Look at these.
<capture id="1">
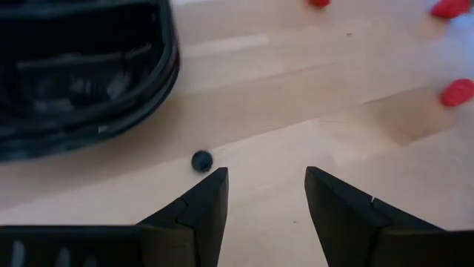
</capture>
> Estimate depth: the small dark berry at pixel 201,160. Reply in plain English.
The depth is 6.6 inches.
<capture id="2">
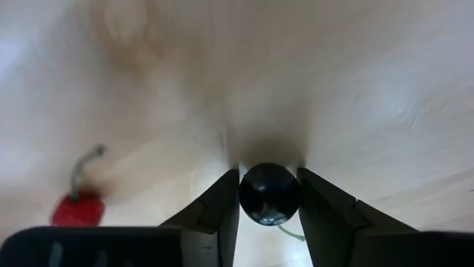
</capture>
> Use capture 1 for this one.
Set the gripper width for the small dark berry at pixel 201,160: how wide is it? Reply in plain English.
It's about 0.6 inches across.
